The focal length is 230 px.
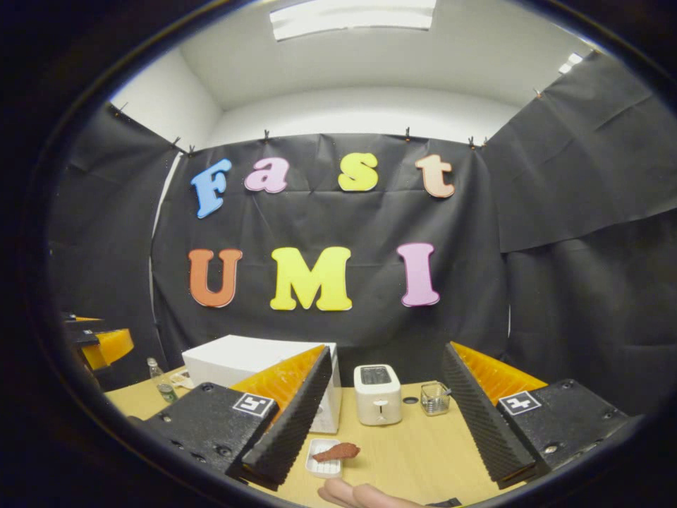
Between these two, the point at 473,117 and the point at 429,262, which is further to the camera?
the point at 473,117

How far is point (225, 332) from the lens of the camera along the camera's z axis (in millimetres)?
911

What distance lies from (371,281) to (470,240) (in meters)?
0.506

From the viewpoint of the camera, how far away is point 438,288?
2.908 ft

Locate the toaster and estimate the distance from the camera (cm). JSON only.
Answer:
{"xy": [377, 393], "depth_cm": 47.1}

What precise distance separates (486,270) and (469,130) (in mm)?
1043

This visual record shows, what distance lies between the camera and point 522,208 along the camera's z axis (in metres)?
0.687

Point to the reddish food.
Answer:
[336,451]

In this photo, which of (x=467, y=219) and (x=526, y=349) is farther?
(x=467, y=219)

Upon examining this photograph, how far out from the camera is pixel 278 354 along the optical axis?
582 millimetres

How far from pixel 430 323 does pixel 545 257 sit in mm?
573

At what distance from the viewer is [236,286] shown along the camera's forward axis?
96.5 cm

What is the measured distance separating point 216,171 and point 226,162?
0.075 m

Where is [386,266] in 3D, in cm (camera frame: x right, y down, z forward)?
(20.3, 6.0, 94.8)

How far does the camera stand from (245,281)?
0.974 metres

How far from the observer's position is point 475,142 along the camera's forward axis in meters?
1.040

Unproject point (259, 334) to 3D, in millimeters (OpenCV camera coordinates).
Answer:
(-372, 403, 929)

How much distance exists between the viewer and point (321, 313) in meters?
0.937
